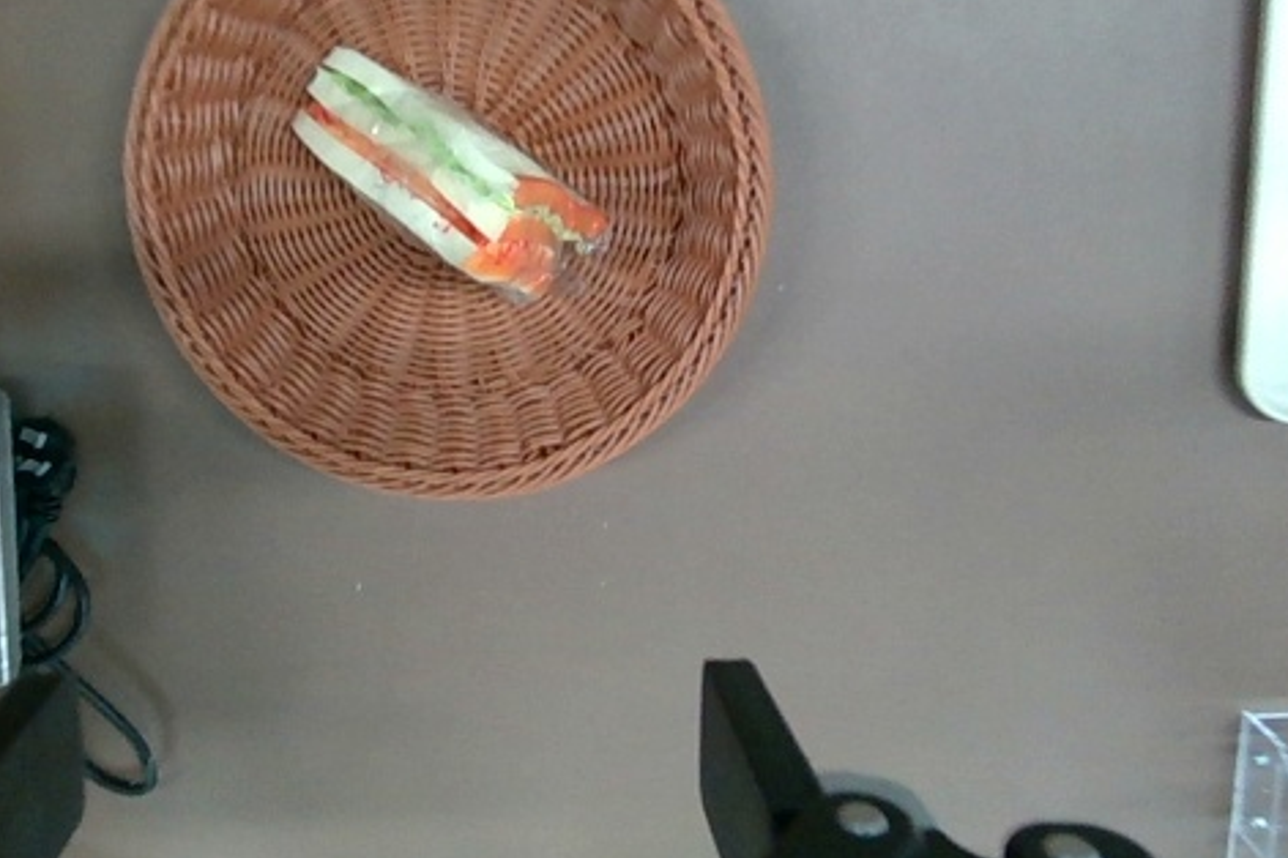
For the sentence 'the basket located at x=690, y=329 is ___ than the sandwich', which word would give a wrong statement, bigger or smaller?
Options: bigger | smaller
smaller
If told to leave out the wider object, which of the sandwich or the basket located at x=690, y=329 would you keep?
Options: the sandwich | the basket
the sandwich
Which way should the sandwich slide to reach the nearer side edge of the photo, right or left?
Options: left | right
left
